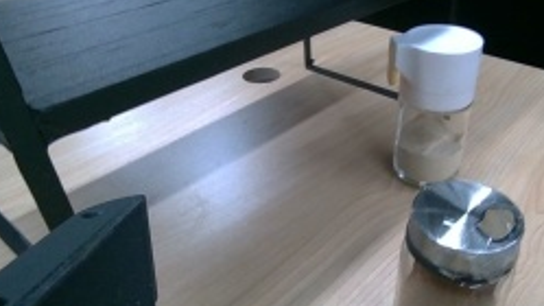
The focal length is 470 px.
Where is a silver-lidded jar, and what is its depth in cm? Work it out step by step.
Position in the image: (466, 228)
Opposite edges: (401, 266), (495, 294)
Span in pixels = sqrt((495 - 401)^2 + (294 - 266)^2) = 98 px
Real span: about 5.6 cm
Distance from the camera = focal length * real span / span in pixels = 470 * 5.6 / 98 = 26.9 cm
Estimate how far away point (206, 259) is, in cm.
43.0
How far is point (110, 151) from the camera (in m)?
0.58
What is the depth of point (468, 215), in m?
0.27
